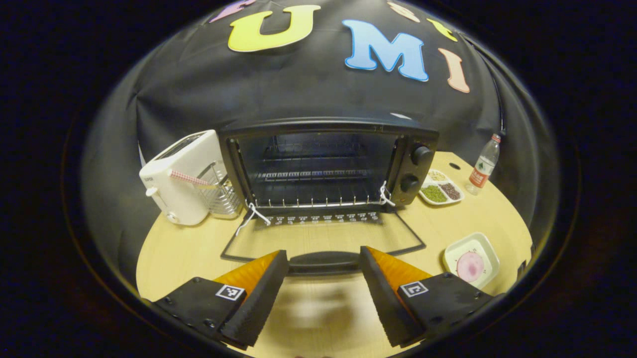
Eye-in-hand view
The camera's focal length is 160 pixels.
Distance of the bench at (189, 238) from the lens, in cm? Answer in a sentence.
From the lens, the bench at (189, 238) is about 24.0 cm away.

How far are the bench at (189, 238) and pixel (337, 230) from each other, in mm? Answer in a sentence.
A string stretched from the bench at (189, 238) to pixel (337, 230) would measure 322 mm.

